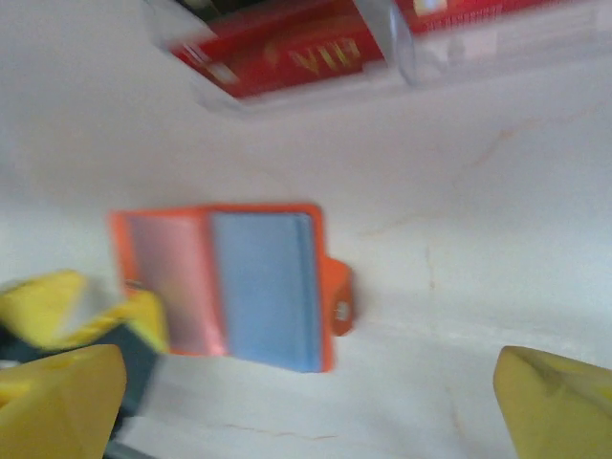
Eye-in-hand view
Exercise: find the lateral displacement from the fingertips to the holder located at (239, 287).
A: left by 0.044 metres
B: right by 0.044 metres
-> A
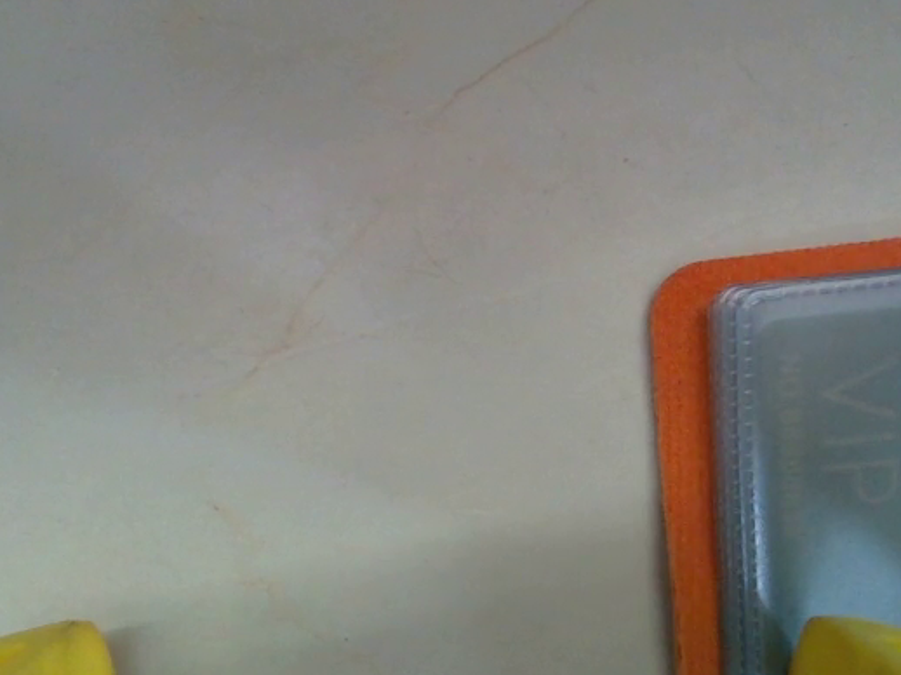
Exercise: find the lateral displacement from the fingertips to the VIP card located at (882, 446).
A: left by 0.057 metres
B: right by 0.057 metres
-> B
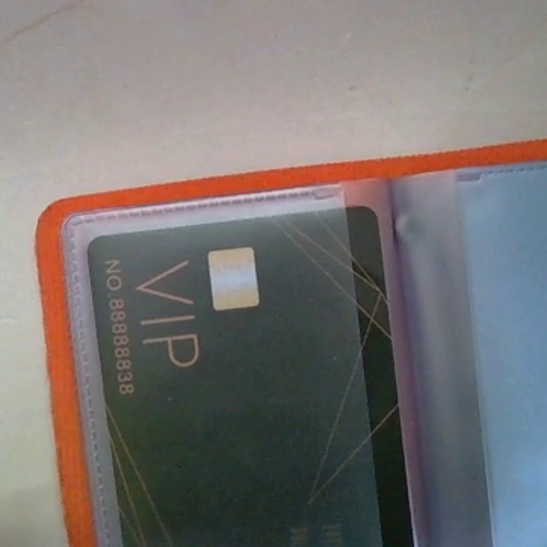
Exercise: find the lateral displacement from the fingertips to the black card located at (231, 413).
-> left by 0.007 metres
